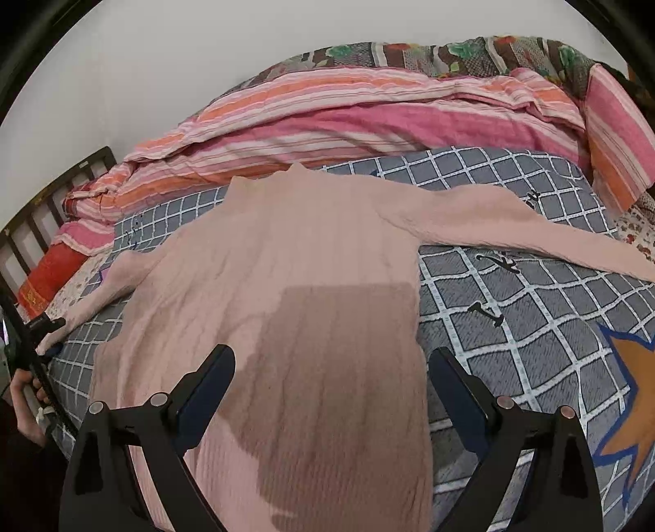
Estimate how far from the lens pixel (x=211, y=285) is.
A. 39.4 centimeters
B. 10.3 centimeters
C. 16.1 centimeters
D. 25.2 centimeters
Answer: D
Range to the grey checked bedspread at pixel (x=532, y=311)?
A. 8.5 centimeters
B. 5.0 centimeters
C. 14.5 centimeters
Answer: C
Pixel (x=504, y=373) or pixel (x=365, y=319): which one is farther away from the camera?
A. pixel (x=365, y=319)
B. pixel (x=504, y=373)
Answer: A
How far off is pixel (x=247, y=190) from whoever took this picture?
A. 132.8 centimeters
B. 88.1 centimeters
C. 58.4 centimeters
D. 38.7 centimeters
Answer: D
